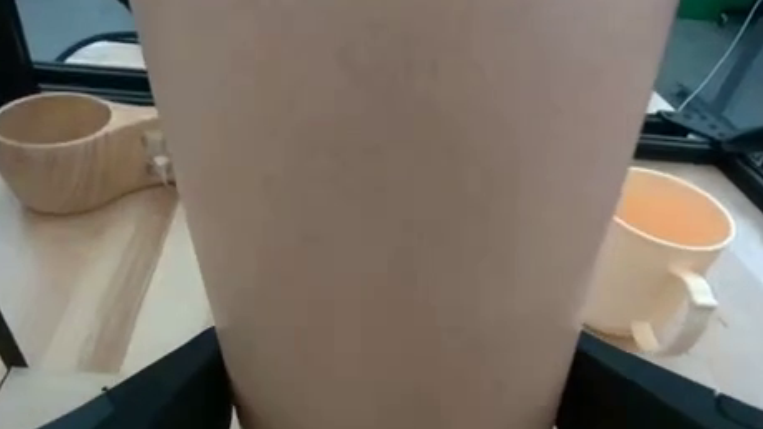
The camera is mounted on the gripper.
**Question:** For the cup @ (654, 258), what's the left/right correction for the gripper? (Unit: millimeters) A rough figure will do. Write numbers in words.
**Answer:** Right: one hundred seventy-four millimetres

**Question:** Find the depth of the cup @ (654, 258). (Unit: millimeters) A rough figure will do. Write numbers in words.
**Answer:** Three hundred nine millimetres

